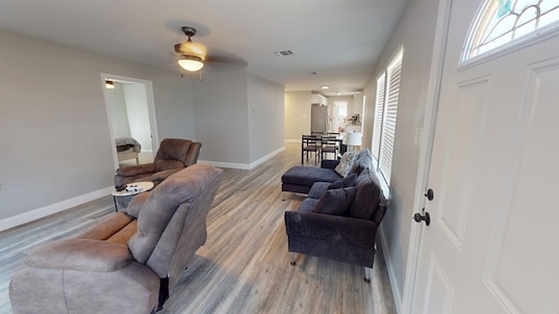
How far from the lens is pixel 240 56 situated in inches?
136

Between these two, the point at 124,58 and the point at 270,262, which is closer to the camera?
the point at 270,262

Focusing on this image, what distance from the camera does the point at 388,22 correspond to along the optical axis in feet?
6.85

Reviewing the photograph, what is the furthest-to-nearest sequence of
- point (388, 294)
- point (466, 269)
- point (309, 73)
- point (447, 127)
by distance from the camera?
point (309, 73) > point (388, 294) > point (447, 127) > point (466, 269)

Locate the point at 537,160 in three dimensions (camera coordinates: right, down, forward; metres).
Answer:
(0.66, 0.01, 0.50)

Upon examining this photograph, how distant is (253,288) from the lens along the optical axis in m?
1.91

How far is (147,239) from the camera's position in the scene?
4.82 ft

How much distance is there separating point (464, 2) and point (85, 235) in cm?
270

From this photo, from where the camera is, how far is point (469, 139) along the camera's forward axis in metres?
0.78

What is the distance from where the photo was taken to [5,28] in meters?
2.65

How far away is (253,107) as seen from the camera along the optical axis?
5.43 metres

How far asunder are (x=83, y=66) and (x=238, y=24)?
9.36 ft

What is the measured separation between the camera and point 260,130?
595 cm

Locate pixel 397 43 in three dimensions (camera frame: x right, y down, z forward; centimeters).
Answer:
(125, -120, 209)

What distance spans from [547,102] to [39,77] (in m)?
4.76

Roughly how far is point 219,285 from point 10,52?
379 cm

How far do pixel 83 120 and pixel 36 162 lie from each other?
813 millimetres

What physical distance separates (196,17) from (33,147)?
9.62 ft

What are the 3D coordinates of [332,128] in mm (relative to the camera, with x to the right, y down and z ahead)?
(3095, -1678, 11786)

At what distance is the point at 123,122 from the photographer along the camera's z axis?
6.99 metres

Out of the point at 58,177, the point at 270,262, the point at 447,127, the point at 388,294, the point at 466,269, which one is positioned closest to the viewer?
the point at 466,269

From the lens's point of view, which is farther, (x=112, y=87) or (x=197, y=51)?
(x=112, y=87)

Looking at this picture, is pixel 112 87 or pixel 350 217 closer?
pixel 350 217
